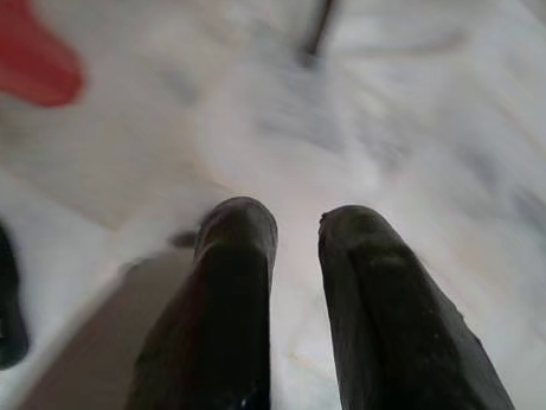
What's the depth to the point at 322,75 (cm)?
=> 60.5 centimeters.
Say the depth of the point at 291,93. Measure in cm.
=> 60.4 centimeters.
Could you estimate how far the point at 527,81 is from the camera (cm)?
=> 62.4 centimeters.
